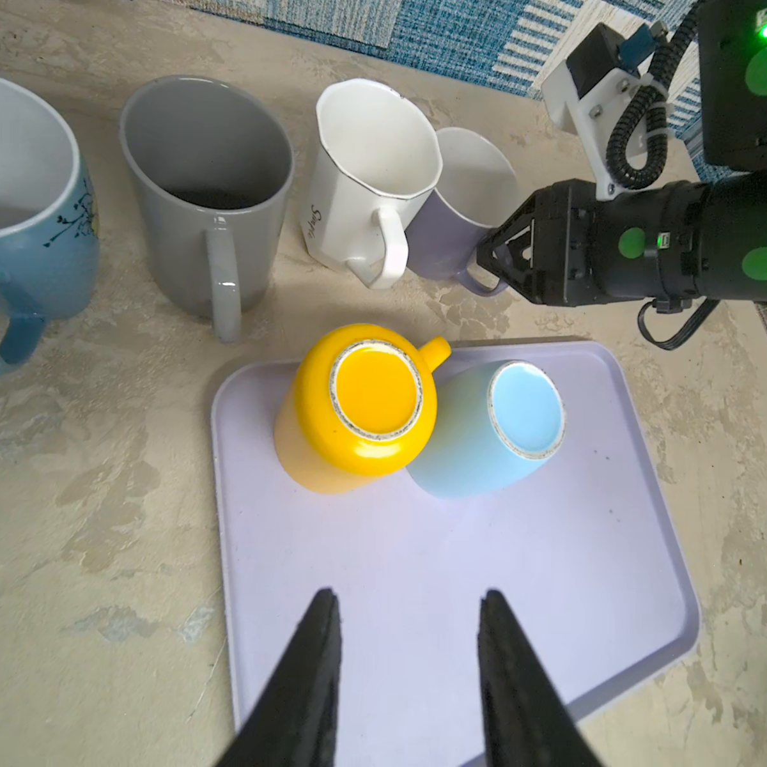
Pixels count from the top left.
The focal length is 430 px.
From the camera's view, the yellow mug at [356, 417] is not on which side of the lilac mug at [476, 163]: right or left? right
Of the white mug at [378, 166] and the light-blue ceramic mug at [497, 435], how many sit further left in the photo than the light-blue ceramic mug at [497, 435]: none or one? one
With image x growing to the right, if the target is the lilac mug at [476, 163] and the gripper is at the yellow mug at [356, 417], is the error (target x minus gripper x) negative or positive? positive
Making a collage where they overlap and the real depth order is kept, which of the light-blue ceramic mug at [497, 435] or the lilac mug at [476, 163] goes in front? the light-blue ceramic mug
